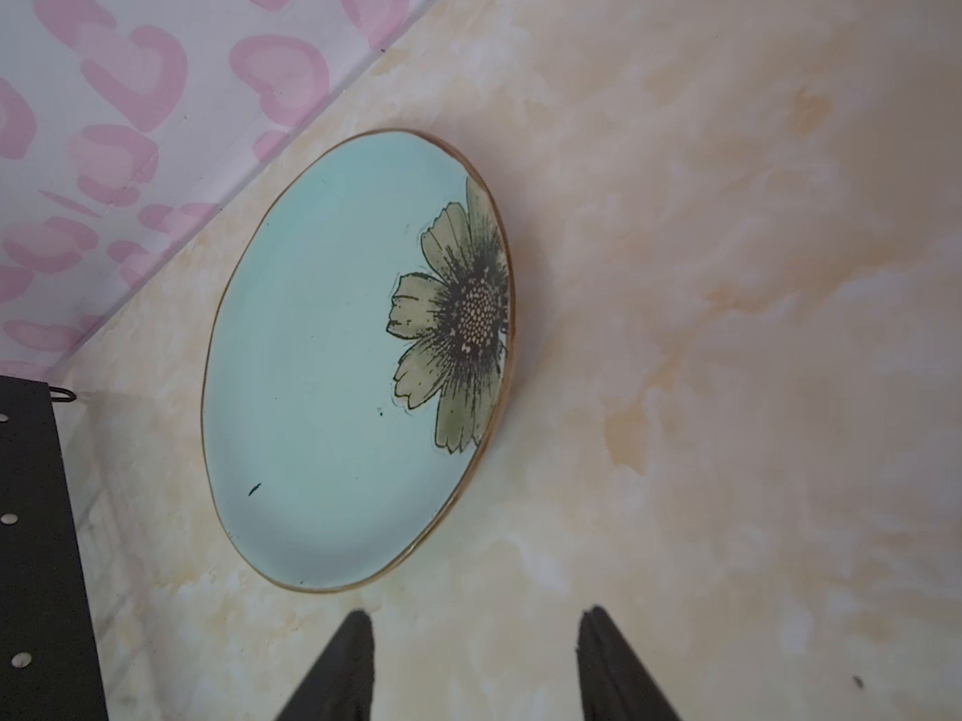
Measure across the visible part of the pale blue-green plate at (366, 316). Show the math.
Real size ~ 19.4 cm
Opposite edges: (321, 590), (397, 131)
Size in the image = sqrt((397 - 321)**2 + (590 - 131)**2) = 465 px
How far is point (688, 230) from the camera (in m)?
0.16
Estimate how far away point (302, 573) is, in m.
0.20
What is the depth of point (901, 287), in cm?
13.0
